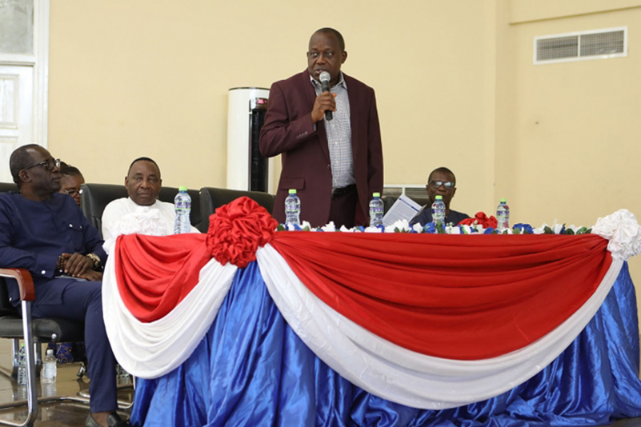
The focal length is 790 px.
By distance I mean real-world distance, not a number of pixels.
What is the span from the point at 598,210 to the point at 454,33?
6.13 feet

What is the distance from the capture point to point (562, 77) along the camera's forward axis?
657 cm

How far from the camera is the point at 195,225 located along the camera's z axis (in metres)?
4.16

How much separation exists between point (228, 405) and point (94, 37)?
4536 millimetres

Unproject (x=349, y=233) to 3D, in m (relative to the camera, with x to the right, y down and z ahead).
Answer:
(0.09, 0.06, 2.48)

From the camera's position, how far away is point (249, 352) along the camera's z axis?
2.32 meters

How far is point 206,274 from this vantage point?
2.39 m

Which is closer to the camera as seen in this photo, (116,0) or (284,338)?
(284,338)

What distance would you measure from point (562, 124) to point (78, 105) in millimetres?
3888

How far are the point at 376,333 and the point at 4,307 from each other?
1510 mm

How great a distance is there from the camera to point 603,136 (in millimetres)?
6387

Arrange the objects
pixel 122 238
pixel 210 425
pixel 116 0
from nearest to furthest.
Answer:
pixel 210 425 < pixel 122 238 < pixel 116 0

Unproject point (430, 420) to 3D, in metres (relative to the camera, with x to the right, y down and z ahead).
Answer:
(0.38, 0.71, 2.72)

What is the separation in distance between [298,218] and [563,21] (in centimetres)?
446

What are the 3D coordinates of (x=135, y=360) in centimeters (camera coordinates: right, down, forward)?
(-61, 48, 259)

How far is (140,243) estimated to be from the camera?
2740 mm

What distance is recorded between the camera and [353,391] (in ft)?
8.31

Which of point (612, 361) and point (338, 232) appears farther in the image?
point (612, 361)

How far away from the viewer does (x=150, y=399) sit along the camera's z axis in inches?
107

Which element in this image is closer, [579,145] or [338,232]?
[338,232]

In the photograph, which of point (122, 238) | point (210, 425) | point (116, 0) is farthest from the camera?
point (116, 0)

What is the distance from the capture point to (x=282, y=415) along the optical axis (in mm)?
2293

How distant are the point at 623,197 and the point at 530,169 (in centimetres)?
78
